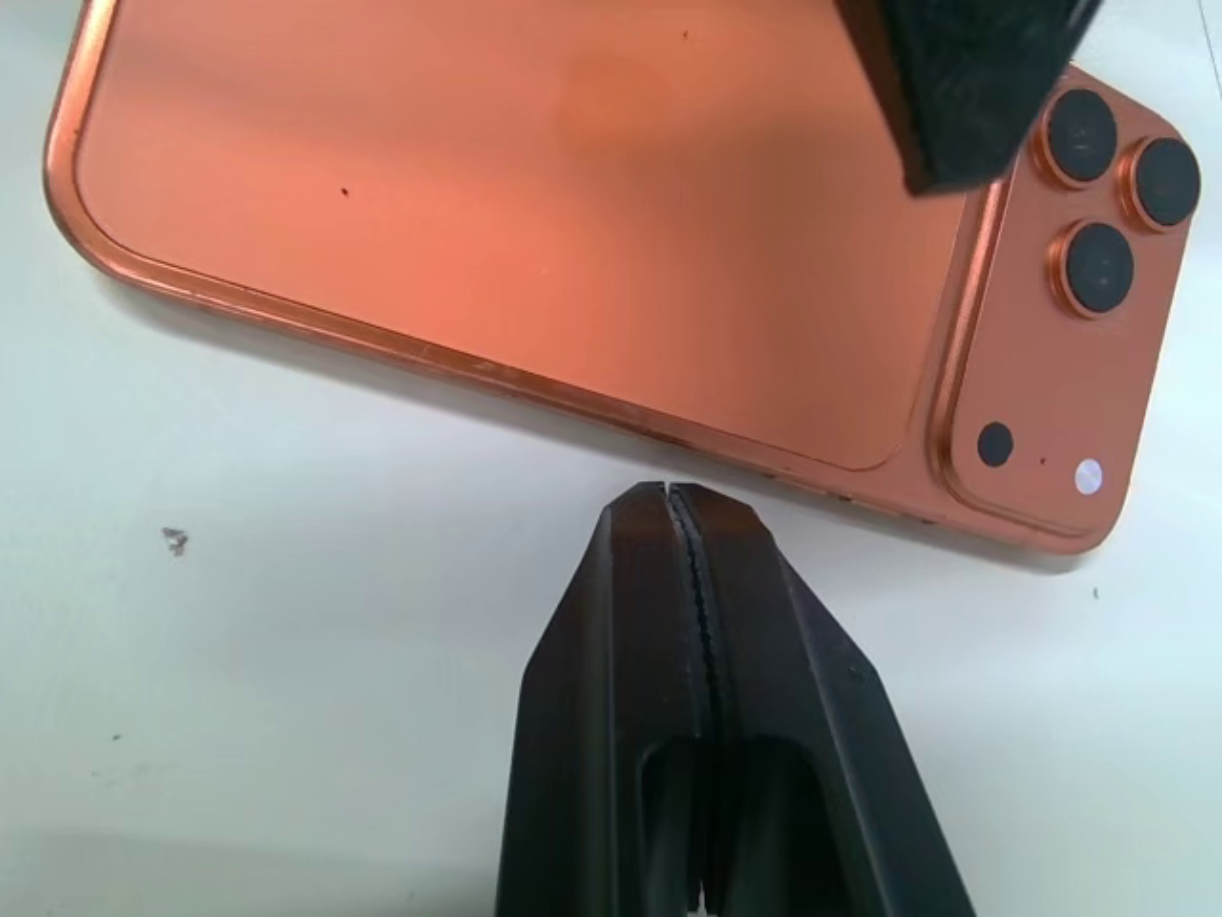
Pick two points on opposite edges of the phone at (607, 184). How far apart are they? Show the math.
Real size ~ 17.0 cm
Endpoints: (80, 35), (1160, 341)
Size in the image = sqrt((1160 - 80)**2 + (341 - 35)**2) = 1123 px
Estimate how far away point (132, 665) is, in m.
0.091
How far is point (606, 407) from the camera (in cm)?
10.3
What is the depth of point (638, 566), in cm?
7.1
